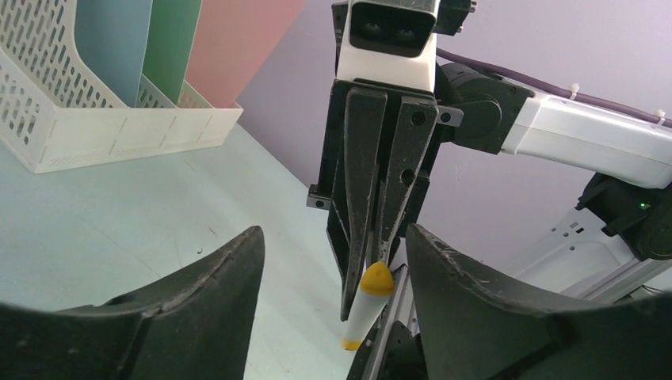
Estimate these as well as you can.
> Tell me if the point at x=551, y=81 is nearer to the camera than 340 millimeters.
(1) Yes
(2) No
2
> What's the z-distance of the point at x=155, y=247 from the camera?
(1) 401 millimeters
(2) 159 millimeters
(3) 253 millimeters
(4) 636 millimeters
1
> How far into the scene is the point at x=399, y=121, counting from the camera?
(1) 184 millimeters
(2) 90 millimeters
1
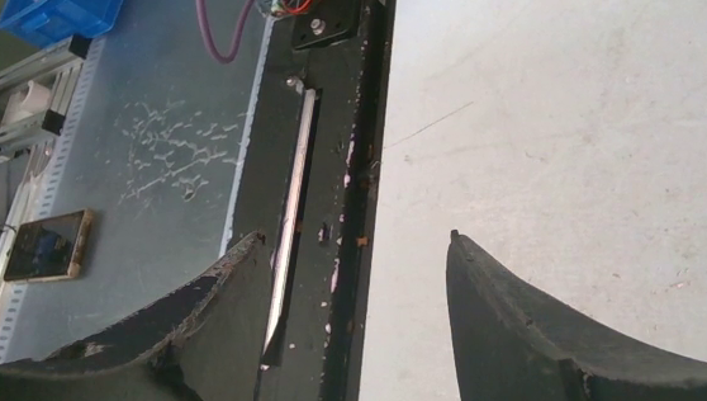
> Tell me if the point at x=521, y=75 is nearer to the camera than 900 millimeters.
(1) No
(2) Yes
2
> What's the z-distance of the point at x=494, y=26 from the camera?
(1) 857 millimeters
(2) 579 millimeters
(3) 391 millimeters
3
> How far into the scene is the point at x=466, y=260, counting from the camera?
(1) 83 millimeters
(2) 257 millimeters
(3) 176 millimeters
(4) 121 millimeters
4
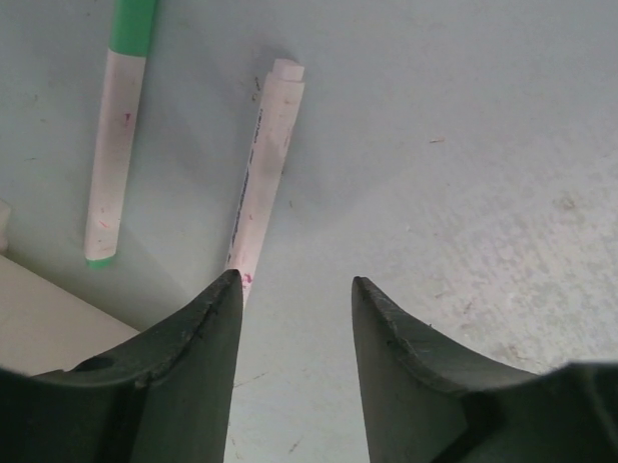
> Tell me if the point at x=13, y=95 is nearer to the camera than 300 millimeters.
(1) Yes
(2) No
1
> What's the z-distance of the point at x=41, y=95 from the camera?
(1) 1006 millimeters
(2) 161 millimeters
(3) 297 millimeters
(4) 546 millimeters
2
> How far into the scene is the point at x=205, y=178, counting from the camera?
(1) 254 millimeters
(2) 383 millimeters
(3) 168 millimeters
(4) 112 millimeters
3
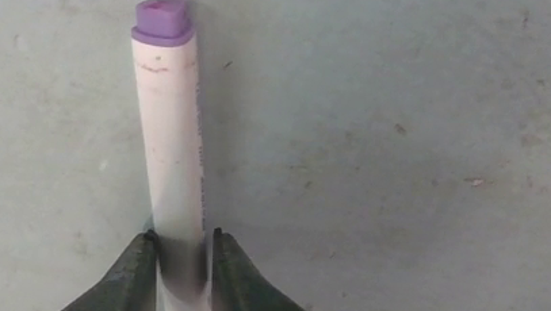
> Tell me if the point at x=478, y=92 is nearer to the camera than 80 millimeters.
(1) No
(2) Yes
1
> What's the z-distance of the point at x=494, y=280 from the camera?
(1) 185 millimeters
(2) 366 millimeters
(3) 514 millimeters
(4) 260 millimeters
1
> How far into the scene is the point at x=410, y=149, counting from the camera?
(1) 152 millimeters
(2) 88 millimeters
1
